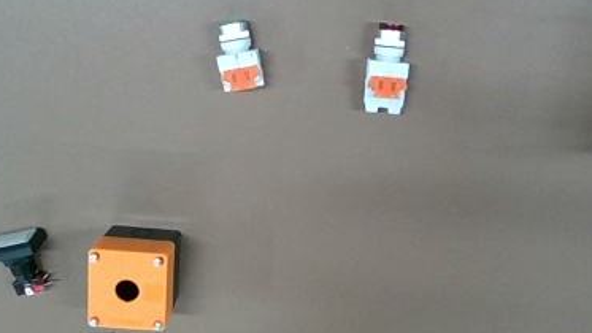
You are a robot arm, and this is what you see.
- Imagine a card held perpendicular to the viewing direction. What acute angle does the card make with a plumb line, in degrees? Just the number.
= 75
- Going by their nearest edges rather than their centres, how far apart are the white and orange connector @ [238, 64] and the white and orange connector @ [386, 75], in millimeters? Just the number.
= 92
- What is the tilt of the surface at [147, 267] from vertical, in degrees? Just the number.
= 89
